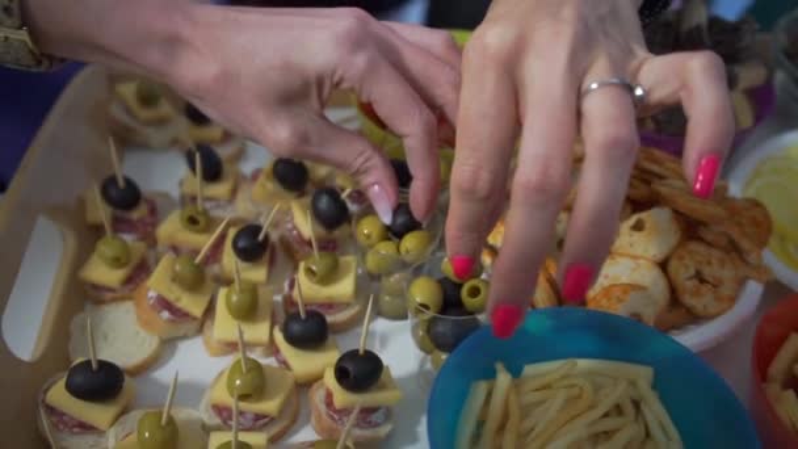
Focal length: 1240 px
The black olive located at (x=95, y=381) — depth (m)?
About 0.514 m.
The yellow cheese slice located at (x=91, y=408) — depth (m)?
About 0.519 m.
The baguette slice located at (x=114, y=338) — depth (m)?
About 0.564 m.
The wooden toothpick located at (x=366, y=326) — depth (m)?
About 0.510 m.
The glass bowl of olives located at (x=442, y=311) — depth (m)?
About 0.547 m.
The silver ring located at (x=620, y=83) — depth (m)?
About 0.422 m.
